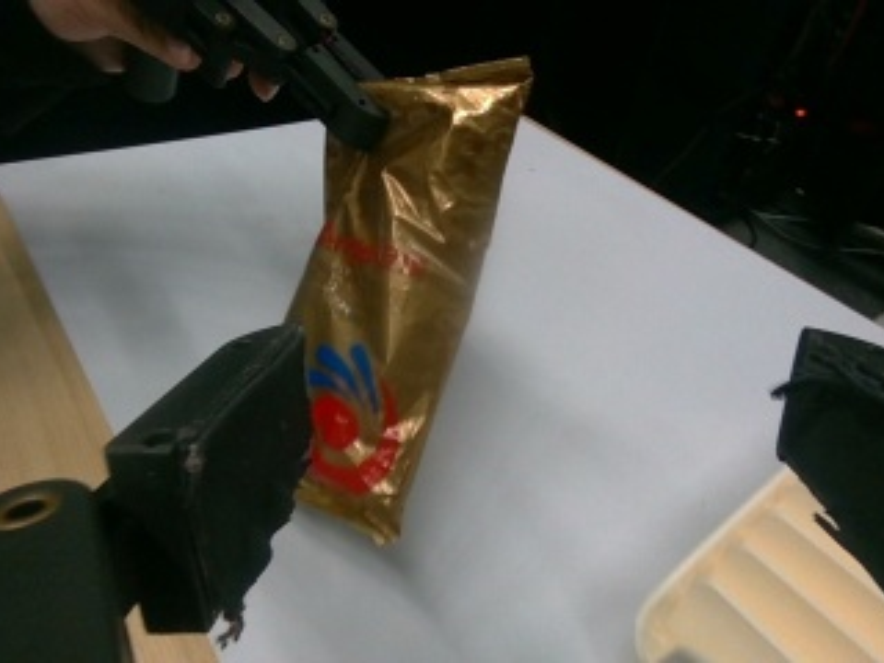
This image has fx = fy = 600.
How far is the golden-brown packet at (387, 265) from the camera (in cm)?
24.7
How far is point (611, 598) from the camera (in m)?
0.273
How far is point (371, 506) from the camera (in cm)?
24.6
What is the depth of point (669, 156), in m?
1.688
